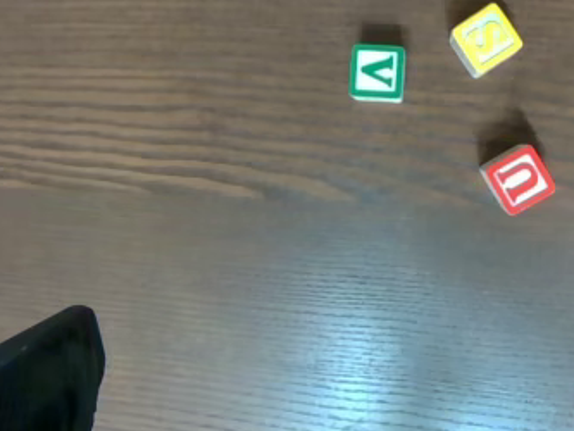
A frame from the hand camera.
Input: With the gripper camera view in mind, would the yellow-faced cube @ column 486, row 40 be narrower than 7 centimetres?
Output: Yes
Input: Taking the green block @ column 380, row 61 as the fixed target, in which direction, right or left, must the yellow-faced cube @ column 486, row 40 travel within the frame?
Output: left
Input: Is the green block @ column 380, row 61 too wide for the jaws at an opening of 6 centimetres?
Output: No
